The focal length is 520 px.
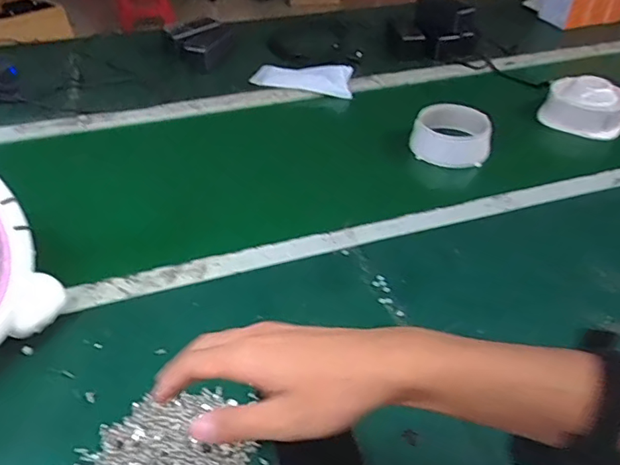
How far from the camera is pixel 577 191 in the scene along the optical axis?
75.8 centimetres

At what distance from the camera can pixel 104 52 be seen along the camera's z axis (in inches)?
41.54

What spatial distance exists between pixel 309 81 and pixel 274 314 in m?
0.598

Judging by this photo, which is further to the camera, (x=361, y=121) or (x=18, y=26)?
(x=18, y=26)

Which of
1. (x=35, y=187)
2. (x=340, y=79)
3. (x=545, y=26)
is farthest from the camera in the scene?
(x=545, y=26)

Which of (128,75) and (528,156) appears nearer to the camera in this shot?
(528,156)

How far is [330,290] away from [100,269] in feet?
1.698

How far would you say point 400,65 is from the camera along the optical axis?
3.634 feet

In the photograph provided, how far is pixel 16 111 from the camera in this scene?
0.931 meters

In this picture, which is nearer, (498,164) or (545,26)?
(498,164)

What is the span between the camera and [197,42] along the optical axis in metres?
1.029

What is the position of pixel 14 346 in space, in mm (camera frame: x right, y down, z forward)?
(-296, 115, 525)

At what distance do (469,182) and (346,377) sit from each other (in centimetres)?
64.3

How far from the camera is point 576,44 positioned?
1.181 m

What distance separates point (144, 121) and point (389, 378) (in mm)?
742

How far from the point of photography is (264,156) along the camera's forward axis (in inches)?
36.61

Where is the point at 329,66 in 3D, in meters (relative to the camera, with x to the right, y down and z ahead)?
(0.038, -0.325, 1.022)

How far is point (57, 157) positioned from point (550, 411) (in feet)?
2.730

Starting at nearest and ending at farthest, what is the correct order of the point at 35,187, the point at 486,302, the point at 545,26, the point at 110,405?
the point at 110,405 < the point at 486,302 < the point at 35,187 < the point at 545,26

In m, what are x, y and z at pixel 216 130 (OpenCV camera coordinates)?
(-0.164, -0.180, 0.923)

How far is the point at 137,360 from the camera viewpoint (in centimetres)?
53.1

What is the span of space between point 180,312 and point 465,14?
900 mm

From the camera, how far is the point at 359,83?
1051 mm
